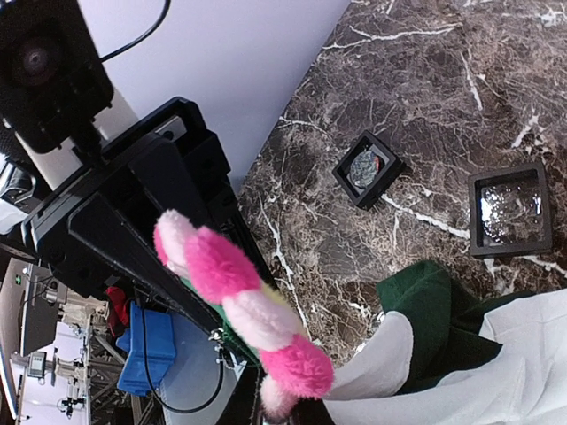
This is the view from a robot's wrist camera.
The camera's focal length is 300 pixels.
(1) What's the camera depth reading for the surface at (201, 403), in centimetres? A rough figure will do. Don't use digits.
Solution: Forty-nine centimetres
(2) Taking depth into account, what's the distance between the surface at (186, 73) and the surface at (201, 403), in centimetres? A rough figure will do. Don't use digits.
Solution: Sixty-two centimetres
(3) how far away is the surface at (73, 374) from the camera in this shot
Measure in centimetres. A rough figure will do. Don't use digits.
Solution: Two hundred thirty-four centimetres
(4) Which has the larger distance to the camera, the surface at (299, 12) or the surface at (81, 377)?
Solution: The surface at (81, 377)
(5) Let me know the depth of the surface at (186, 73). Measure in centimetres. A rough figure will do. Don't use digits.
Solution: Fifty centimetres
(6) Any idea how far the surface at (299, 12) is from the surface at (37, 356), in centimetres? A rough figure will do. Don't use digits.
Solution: Three hundred seventy-one centimetres
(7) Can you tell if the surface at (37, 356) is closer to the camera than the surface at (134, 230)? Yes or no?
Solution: No
